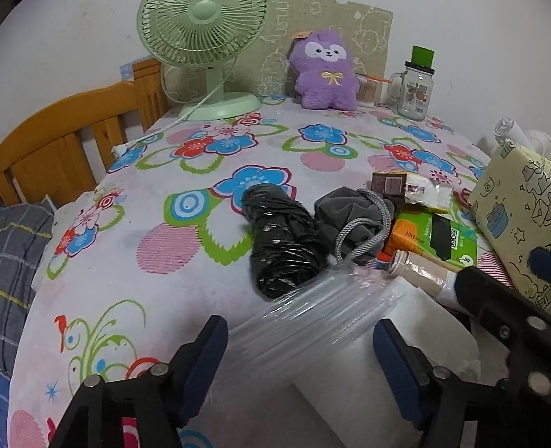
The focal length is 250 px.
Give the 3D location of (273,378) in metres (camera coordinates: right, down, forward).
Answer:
(-0.003, 0.079, 0.113)

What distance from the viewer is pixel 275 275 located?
14.5cm

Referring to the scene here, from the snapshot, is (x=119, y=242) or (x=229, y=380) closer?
(x=229, y=380)

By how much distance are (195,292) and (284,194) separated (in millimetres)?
98

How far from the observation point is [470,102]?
1.864ft

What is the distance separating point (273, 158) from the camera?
296 mm

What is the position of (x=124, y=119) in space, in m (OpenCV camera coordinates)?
(-0.407, -0.289, 0.548)

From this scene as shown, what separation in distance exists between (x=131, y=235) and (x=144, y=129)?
0.479 meters

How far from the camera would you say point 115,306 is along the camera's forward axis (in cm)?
14.5

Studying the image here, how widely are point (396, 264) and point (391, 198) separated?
67 millimetres

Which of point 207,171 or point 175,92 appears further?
point 175,92

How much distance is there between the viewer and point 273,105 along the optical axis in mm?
499

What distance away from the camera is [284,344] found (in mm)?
128

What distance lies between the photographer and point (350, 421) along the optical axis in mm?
87

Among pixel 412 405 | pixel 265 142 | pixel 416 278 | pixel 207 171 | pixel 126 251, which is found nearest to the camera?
pixel 412 405

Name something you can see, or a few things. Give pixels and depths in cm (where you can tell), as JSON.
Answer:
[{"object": "grey pouch", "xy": [345, 213], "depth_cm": 16.2}, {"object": "purple plush", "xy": [324, 72], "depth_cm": 44.1}, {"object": "glass jar", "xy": [415, 90]}, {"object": "fan", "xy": [202, 45]}]

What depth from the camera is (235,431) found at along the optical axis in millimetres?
90

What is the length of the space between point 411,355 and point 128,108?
69.8 centimetres
